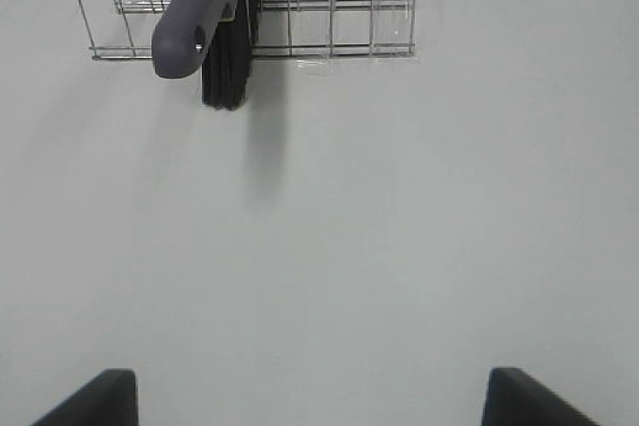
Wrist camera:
**Depth of the brush at 204,20 from the viewer in inches? Answer in JSON.**
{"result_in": 14.8}

**The brush at 204,20, relative to the gripper: left side or right side? Answer in JSON.**
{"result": "left"}

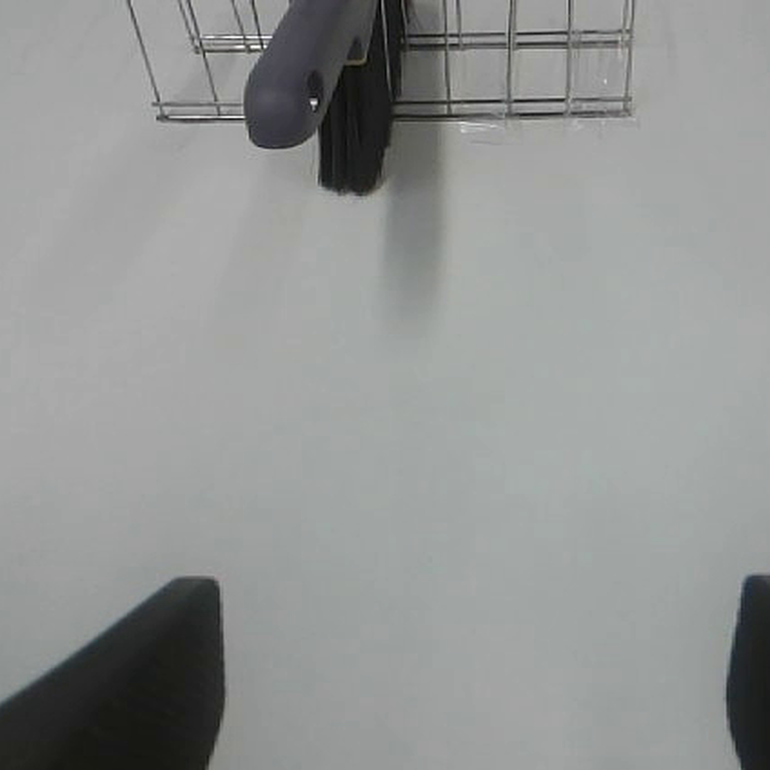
**Depth of the brush at 333,62 from the viewer in inches? Answer in JSON.**
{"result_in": 15.3}

**The brush at 333,62, relative to the gripper: left side or right side? Answer in JSON.**
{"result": "left"}

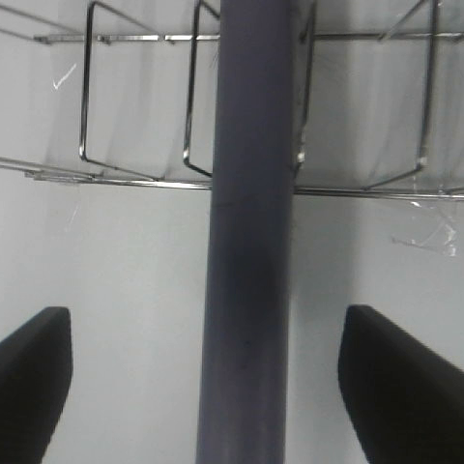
**Depth of the brush handle at 251,242 from the viewer in inches? Answer in JSON.**
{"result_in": 6.5}

**The brush handle at 251,242, relative to the gripper: left side or right side? Answer in JSON.**
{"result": "right"}

